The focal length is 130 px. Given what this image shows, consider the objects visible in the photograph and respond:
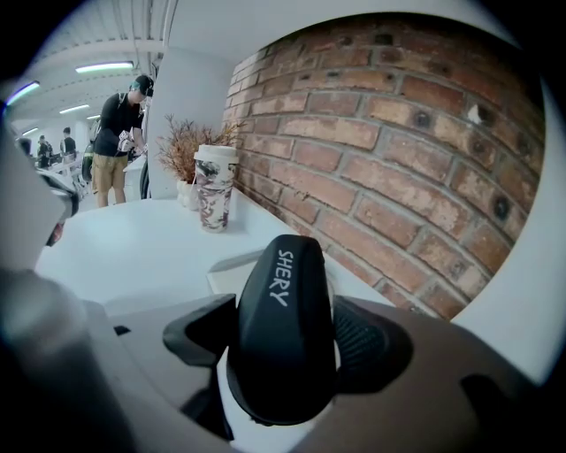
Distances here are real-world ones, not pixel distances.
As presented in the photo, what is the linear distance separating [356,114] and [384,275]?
0.29 m

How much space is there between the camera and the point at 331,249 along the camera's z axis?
10.74 inches

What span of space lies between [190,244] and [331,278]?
0.891 feet

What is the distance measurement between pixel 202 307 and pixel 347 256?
25.2cm

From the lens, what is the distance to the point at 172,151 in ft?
0.96

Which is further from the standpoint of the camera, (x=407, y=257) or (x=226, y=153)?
(x=226, y=153)

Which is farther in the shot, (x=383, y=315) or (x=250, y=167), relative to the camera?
(x=250, y=167)

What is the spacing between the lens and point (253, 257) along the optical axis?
0.16m

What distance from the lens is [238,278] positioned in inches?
5.19

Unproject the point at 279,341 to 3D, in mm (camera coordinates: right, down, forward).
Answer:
(-3, 66, 65)

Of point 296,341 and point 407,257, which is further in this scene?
point 407,257

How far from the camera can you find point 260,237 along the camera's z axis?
0.995ft

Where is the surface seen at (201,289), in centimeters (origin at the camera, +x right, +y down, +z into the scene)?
(-12.6, 9.4, 17.4)

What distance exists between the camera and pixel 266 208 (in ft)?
1.28

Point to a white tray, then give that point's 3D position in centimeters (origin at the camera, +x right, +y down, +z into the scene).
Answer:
(230,280), at (-5.5, 5.4, 12.7)

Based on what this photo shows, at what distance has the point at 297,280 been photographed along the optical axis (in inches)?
3.61

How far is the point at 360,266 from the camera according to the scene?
0.23m

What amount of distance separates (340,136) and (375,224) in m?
0.17
